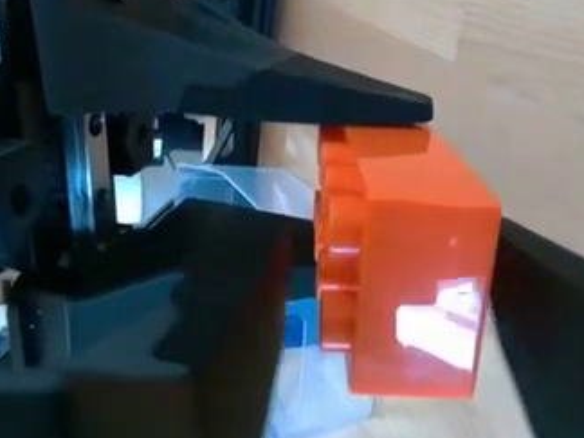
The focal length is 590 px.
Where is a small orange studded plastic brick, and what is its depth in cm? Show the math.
Position in the image: (408, 213)
Edges: (318, 263), (492, 263)
Apparent span = 492 - 318 = 174 px
Real span ≈ 2.6 cm
Distance from the camera = focal length · real span / apparent span = 590 · 2.6 / 174 = 8.8 cm
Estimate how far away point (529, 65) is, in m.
0.228
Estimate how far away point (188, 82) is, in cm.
12.0
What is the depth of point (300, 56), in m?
0.133
